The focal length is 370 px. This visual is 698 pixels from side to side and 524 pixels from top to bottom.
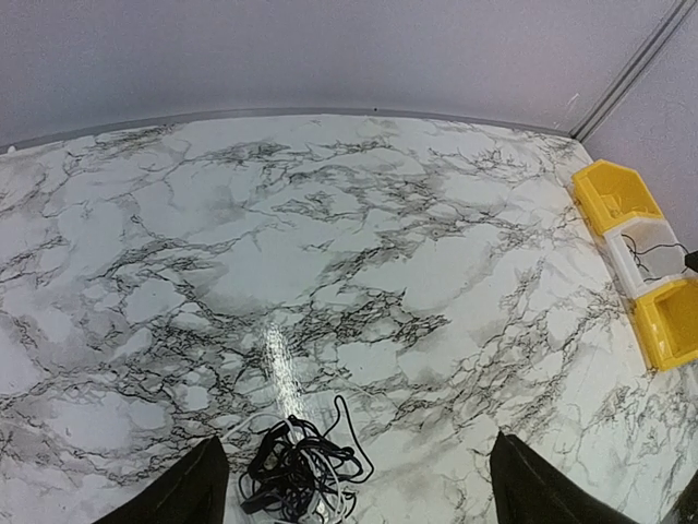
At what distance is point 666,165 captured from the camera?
559 millimetres

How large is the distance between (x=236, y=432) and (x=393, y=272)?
0.721 feet

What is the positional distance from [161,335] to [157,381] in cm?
4.1

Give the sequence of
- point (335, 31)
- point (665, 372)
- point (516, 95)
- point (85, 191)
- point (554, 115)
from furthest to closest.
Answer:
point (554, 115)
point (516, 95)
point (665, 372)
point (335, 31)
point (85, 191)

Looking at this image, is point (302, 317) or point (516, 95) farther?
point (516, 95)

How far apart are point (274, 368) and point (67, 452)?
0.20 meters

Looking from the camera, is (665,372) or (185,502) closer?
(185,502)

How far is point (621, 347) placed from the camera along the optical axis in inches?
16.87

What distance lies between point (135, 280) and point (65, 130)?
26.7cm

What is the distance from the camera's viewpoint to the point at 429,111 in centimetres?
57.2

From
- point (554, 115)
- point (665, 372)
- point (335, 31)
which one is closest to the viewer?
point (335, 31)

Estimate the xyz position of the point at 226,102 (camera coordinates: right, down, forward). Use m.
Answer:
(-0.175, -0.225, 0.442)

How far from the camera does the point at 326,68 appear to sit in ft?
1.46

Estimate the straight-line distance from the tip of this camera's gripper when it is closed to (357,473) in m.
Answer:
0.21

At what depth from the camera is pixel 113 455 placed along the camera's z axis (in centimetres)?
22.6

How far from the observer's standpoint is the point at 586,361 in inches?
15.65

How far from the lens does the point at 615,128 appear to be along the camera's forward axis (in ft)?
2.15

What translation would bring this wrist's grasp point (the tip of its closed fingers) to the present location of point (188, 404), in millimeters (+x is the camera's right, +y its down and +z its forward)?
(-138, 57, 173)

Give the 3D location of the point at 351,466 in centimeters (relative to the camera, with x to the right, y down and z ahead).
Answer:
(-0.3, 16.0, 27.1)

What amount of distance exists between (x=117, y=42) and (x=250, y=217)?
0.27m

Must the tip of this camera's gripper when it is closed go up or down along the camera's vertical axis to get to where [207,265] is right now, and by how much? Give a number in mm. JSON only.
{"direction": "up", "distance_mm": 56}

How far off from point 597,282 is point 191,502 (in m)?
0.58

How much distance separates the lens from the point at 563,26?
17.88 inches

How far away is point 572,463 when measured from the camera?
0.32 meters

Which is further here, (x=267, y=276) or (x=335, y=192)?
(x=335, y=192)

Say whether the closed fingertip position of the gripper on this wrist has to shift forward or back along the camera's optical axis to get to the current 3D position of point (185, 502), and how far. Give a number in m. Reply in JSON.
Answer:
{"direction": "back", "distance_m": 0.026}

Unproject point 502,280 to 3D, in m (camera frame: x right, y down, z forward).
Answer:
(0.176, 0.013, 0.421)
